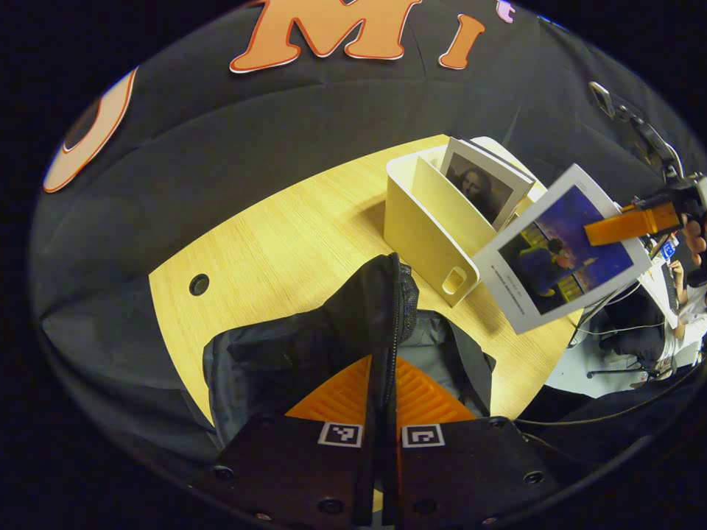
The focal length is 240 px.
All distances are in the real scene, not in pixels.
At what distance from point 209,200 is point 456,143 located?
1.710 ft

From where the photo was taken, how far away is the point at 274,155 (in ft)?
1.510

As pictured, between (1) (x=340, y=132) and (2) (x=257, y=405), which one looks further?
(1) (x=340, y=132)

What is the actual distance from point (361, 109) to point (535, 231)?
0.505 m

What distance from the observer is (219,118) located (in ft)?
0.951

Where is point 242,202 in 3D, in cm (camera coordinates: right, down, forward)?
(-28.2, -17.8, 52.8)

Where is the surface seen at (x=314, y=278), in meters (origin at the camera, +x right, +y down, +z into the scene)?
(-0.074, 0.029, 0.445)

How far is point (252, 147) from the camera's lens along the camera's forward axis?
40.3 cm

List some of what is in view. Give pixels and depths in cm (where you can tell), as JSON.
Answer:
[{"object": "schoolbag", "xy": [322, 346], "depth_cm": 32.6}, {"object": "bookshelf", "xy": [425, 228], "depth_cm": 34.3}, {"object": "table", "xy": [292, 228], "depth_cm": 52.0}, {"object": "held book", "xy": [561, 250]}]

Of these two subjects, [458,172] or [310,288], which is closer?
[458,172]

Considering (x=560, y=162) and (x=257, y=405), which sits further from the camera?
(x=560, y=162)

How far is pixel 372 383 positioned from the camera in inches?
3.97

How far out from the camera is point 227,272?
1.513ft

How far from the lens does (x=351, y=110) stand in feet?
1.487

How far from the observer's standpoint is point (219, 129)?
0.311 meters

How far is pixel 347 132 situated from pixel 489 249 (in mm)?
479

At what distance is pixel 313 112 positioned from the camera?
40.5 cm

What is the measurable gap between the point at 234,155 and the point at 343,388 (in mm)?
496
